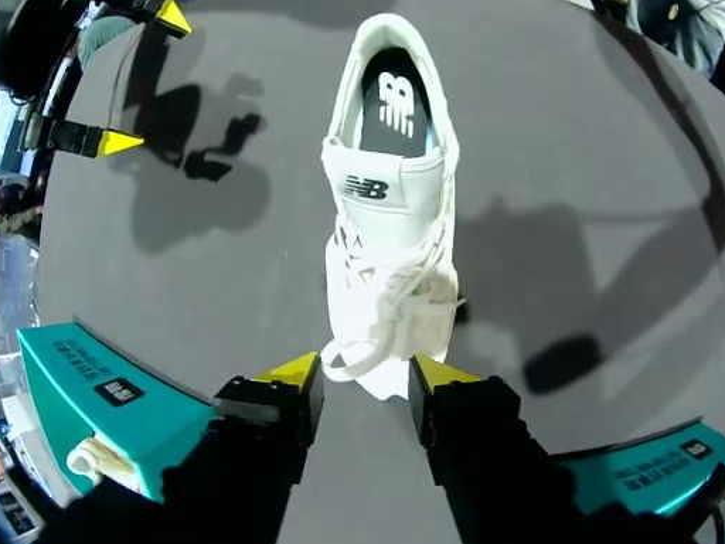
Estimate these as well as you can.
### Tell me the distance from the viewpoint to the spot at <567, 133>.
23.5 cm.

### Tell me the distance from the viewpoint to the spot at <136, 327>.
32.5 cm.

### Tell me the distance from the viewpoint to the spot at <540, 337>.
24.9 cm.

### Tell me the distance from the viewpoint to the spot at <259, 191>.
28.9 cm.

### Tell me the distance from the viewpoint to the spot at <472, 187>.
25.6 cm.

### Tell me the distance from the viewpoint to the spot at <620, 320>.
23.2 cm.

